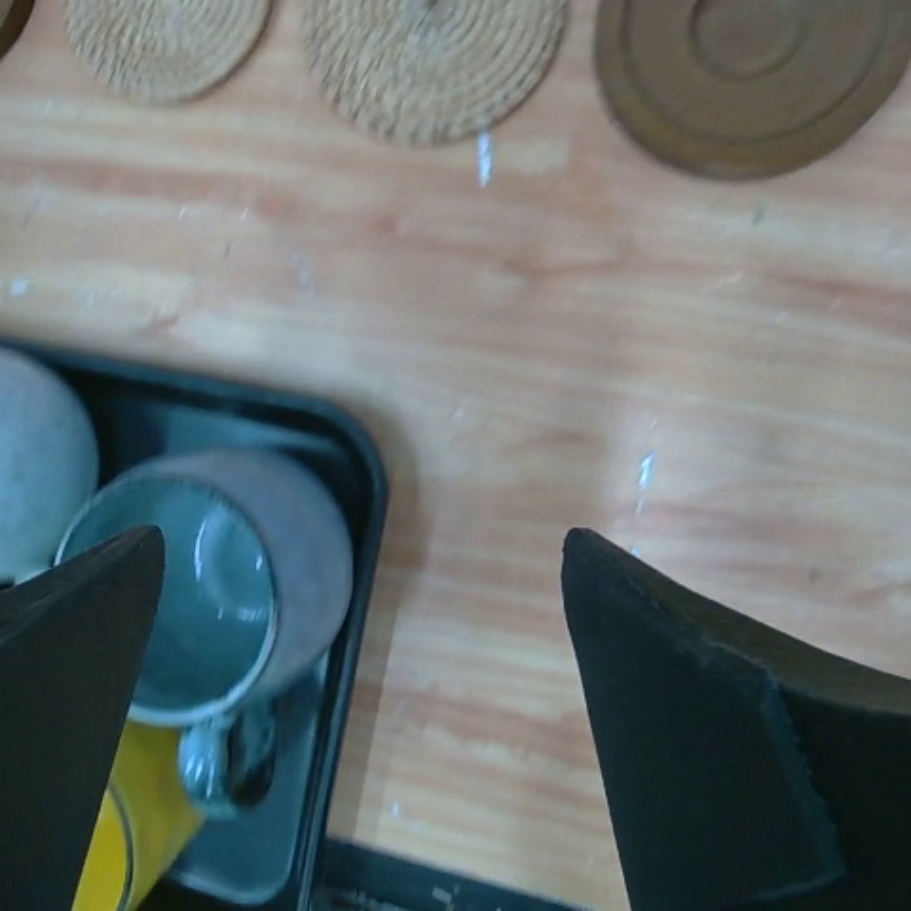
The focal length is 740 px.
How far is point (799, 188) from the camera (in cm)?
27.1
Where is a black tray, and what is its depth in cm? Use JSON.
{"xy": [150, 412], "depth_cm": 32.6}
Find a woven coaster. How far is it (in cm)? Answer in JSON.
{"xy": [420, 71], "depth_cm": 29.4}
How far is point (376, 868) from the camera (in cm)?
31.4
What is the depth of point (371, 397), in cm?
30.7
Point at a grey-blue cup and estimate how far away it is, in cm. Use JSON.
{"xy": [196, 678], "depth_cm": 26.3}
